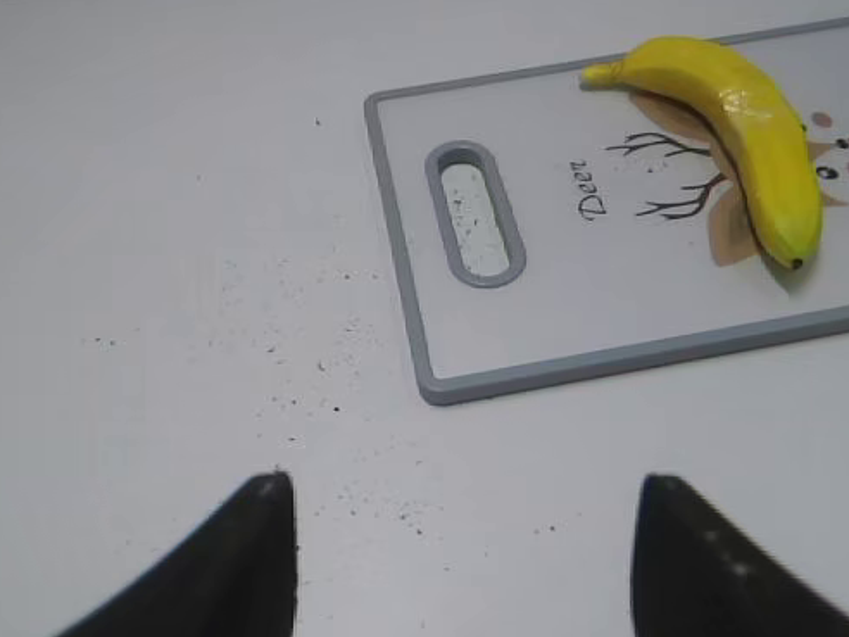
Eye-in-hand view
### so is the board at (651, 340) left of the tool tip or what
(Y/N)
N

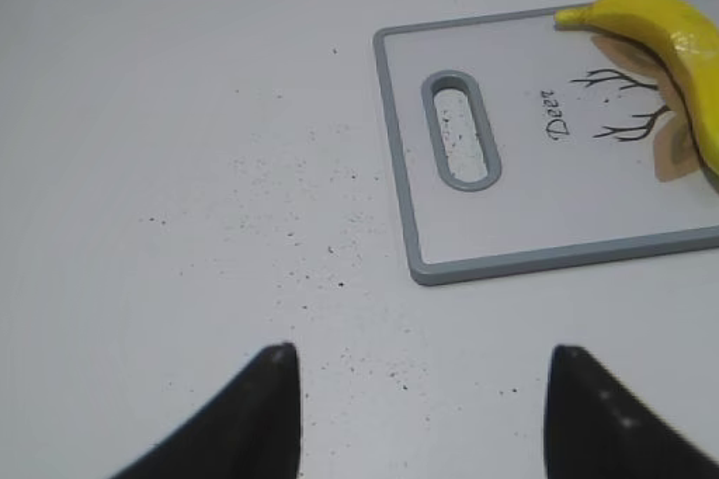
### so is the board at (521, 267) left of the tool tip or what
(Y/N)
N

